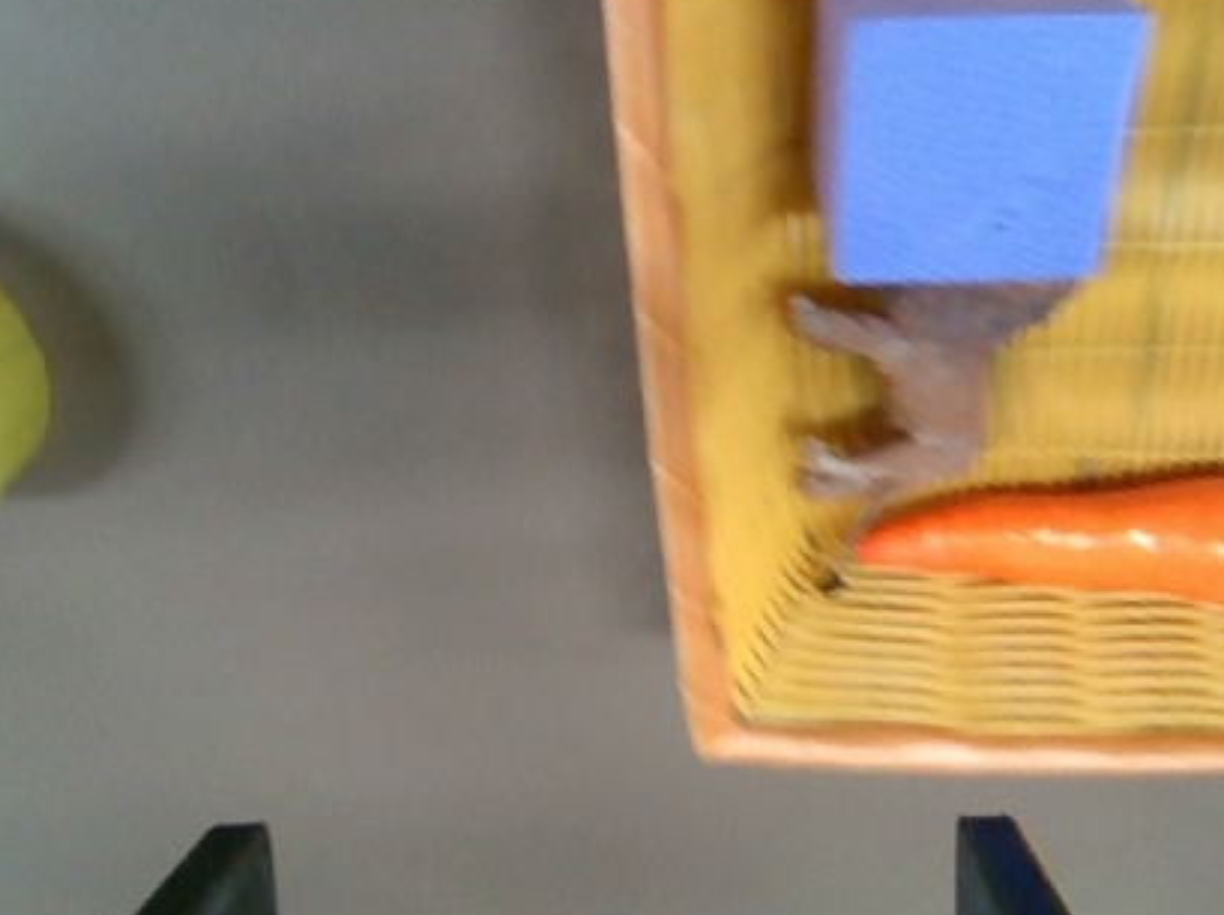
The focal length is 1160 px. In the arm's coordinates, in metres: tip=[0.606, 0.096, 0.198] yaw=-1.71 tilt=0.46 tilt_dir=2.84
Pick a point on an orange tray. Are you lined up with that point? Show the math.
Orange tray: pixel (647, 291)
Going straight down, the gripper lands at: (687, 372)
Error right in the picture ≈ -0.008 m
Error up in the picture ≈ 0.022 m
Picture right, in the arm's axes = (cos(yaw), sin(yaw)) = (cos(-1.71), sin(-1.71)) = (-0.139, -0.990)
Picture up, in the arm's axes = (-sin(yaw), cos(yaw)) = (0.990, -0.139)
Move = error right · picture right + error up · picture up = -0.008 · (-0.139, -0.990) + 0.022 · (0.990, -0.139) = (0.023, 0.005) m
Target = tip + move = (0.606, 0.096) + (0.023, 0.005) = (0.629, 0.101) m
Distance to move = √(0.023² + 0.005²) = 0.024 m
Lined up (within 0.02 m)? 0.024 ≥ 0.02, so no
